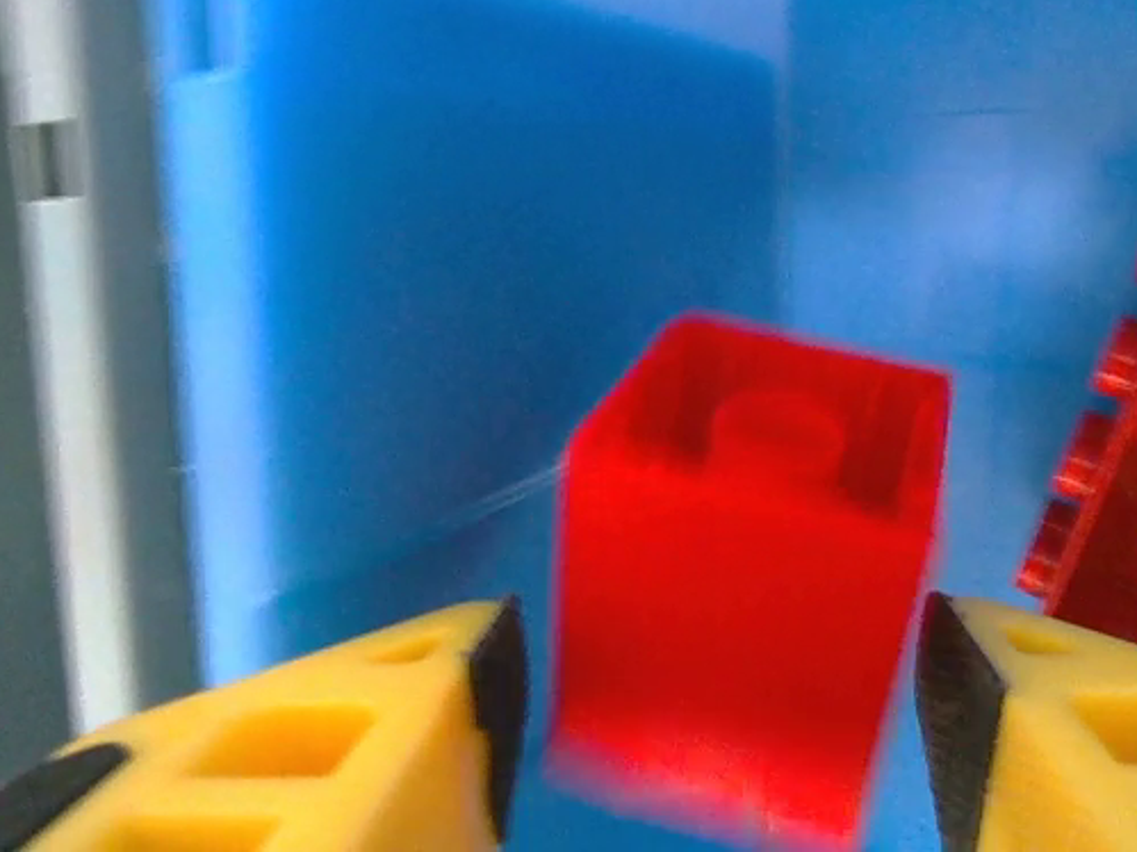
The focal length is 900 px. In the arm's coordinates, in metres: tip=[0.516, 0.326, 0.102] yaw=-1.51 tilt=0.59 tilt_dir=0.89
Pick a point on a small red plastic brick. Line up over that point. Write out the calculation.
Small red plastic brick: pixel (753, 477)
Spot straight below the gripper: (719, 645)
Offset right in the picture ≈ 0.006 m
Offset up in the picture ≈ 0.020 m
Picture right, in the arm's axes = (cos(yaw), sin(yaw)) = (cos(-1.51), sin(-1.51)) = (0.061, -0.998)
Picture up, in the arm's axes = (-sin(yaw), cos(yaw)) = (0.998, 0.061)
Move = offset right × picture right + offset up × picture up = 0.006 × (0.061, -0.998) + 0.020 × (0.998, 0.061) = (0.020, -0.005) m
Target = tip + move = (0.516, 0.326) + (0.020, -0.005) = (0.536, 0.321) m
Length of the move = √(0.020² + (-0.005)²) = 0.021 m
Lined up already (within 0.02 m)? 0.021 ≥ 0.02, so no
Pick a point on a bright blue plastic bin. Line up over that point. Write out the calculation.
Bright blue plastic bin: pixel (550, 55)
Spot straight below the gripper: (719, 645)
Offset right in the picture ≈ -0.024 m
Offset up in the picture ≈ 0.064 m
Picture right, in the arm's axes = (cos(yaw), sin(yaw)) = (cos(-1.51), sin(-1.51)) = (0.061, -0.998)
Picture up, in the arm's axes = (-sin(yaw), cos(yaw)) = (0.998, 0.061)
Move = offset right × picture right + offset up × picture up = -0.024 × (0.061, -0.998) + 0.064 × (0.998, 0.061) = (0.062, 0.028) m
Target = tip + move = (0.516, 0.326) + (0.062, 0.028) = (0.578, 0.354) m
Length of the move = √(0.062² + 0.028²) = 0.068 m
Lined up already (within 0.02 m)? 0.068 ≥ 0.02, so no
